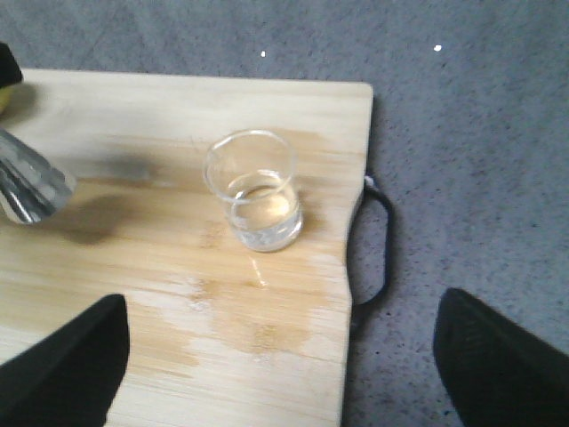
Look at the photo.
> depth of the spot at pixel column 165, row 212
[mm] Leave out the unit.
286
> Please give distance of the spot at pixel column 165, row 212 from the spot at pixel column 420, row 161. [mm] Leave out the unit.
178
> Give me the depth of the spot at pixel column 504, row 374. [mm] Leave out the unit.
78
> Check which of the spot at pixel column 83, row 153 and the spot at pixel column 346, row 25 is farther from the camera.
spot at pixel column 346, row 25
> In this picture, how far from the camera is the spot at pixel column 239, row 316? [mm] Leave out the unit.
241
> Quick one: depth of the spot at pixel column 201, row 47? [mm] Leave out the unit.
413
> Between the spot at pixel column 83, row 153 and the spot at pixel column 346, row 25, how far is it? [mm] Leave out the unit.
257
